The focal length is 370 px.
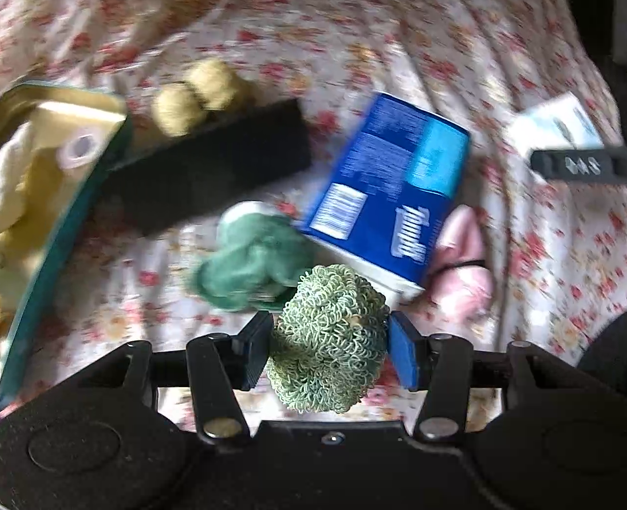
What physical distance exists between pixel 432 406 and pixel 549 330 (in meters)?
0.278

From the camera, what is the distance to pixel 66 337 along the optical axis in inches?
8.94

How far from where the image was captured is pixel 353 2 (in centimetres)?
43.1

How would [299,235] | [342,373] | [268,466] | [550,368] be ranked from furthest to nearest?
[299,235]
[342,373]
[550,368]
[268,466]

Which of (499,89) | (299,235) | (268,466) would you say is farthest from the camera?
(499,89)

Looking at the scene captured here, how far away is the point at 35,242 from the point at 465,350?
328 mm

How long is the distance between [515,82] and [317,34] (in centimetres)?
27.8

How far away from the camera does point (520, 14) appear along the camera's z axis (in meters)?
0.470

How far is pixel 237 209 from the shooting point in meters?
0.253

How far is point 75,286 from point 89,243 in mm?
40

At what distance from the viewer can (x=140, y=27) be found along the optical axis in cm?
33.5

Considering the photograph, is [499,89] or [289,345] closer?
[289,345]

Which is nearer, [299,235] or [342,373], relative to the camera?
[342,373]

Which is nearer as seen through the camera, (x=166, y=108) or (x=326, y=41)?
(x=166, y=108)

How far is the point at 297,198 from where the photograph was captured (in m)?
0.324

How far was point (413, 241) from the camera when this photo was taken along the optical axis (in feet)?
0.834

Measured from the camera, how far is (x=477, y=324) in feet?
0.900

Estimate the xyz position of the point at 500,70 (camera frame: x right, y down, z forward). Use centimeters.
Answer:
(24.5, -24.2, 39.4)

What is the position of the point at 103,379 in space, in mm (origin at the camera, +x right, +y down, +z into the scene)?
(-54, 32, 79)

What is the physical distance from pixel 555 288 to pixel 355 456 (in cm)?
32.1

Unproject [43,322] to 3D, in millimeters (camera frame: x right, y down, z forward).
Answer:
(-211, 55, 226)

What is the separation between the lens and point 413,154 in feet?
0.914

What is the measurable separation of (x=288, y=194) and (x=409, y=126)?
0.121 meters
